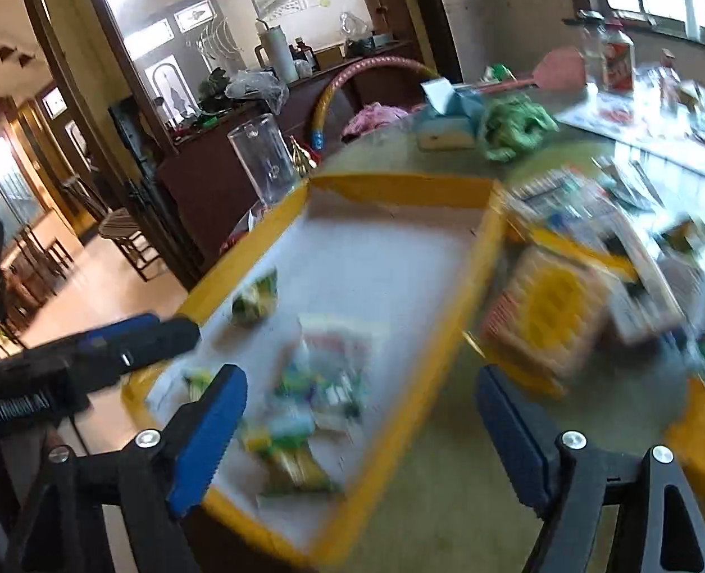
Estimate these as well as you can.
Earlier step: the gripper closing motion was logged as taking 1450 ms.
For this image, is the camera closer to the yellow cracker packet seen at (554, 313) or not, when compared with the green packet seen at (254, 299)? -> yes
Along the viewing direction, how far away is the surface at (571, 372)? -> 6.8 inches
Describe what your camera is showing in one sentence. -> Your gripper is held over a cluttered table in a room, above a yellow-rimmed tray with small packets in it and more packaged items lying beside it.
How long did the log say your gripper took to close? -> The log said it took 1450 ms.
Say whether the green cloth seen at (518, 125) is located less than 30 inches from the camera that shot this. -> yes
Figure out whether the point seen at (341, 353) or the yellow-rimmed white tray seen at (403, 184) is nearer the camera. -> the point seen at (341, 353)
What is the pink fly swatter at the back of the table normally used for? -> It is normally used for swatting flies and other insects.
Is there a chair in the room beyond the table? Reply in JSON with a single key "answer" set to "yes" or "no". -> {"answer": "yes"}
